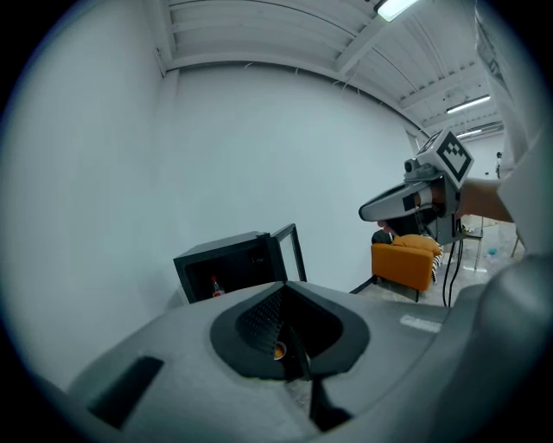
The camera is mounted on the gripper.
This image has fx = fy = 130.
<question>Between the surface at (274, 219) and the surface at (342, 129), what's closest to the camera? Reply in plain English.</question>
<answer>The surface at (274, 219) is the nearer one.</answer>
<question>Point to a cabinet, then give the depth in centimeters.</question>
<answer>(226, 264), 51.8cm</answer>
